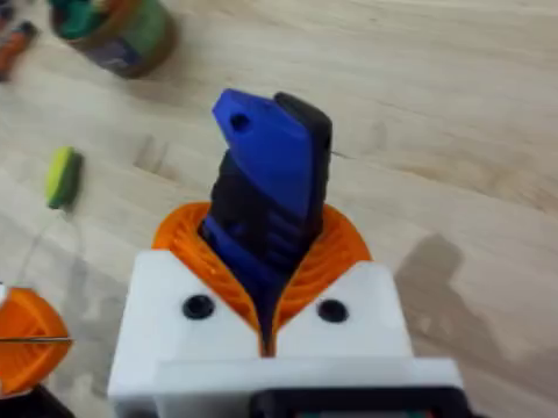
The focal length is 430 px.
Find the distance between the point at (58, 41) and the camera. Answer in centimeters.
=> Roughly 74.4 cm
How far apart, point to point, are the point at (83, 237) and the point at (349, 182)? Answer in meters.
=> Roughly 0.359 m
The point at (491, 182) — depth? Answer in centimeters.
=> Roughly 40.3 cm
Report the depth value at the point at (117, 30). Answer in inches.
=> Roughly 21.3 in
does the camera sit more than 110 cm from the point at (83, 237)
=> No
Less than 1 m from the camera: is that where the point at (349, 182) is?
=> Yes
